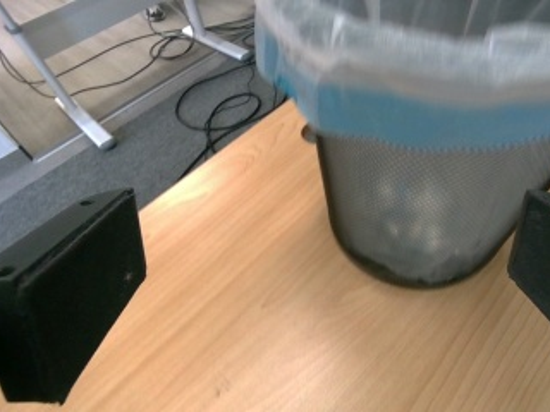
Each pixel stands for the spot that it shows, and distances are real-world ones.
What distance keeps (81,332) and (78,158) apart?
1693mm

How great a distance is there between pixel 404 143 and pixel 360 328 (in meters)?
0.237

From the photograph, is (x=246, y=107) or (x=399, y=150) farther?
(x=246, y=107)

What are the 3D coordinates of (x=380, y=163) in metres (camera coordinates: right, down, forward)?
(0.071, -0.028, 0.247)

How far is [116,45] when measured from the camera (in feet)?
6.943

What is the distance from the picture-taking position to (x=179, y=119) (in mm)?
1619

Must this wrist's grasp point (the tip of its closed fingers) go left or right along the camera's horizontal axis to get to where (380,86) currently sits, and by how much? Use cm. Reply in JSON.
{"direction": "right", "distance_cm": 2.6}

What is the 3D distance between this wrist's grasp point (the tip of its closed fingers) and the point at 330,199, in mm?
251

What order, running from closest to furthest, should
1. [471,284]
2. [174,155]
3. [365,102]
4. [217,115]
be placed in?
[365,102] < [471,284] < [174,155] < [217,115]

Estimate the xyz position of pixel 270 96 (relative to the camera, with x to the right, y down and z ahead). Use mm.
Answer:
(-16, -469, 1608)

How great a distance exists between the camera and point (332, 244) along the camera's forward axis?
0.412 metres

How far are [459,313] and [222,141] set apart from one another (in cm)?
125.5

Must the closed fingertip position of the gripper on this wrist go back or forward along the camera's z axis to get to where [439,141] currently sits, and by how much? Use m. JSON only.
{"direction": "forward", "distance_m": 0.049}

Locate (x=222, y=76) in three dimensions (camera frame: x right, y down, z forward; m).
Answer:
(-0.242, -0.607, 1.766)

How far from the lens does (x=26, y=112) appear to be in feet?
5.937

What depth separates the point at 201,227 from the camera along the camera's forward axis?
45.6 centimetres

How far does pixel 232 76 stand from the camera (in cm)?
175.2

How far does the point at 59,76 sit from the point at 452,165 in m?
2.246

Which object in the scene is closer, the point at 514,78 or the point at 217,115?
the point at 514,78

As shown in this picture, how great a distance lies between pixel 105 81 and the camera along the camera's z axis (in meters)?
1.906

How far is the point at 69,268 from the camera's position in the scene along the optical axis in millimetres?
71

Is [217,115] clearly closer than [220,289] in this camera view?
No

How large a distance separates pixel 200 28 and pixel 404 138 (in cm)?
204.8

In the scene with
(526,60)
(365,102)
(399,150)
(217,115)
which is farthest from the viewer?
(217,115)

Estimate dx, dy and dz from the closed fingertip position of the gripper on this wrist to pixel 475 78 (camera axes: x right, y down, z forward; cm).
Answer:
(5.7, -5.0, 2.3)

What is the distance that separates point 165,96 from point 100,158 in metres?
0.419

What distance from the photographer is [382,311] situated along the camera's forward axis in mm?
358
